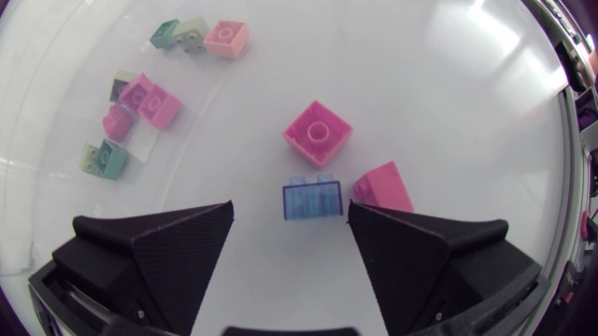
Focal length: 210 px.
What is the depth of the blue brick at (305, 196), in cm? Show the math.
True size ≈ 3.1 cm
Edges: (283, 199), (341, 193)
Size in pixels = √((341 − 283)² + (199 − 193)²) = 58 px
Distance from the camera = focal length × true size ÷ size in pixels = 210 × 3.1 ÷ 58 = 11.2 cm
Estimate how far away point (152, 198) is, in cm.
15.7
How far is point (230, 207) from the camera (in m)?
0.100
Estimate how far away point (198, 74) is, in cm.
18.4
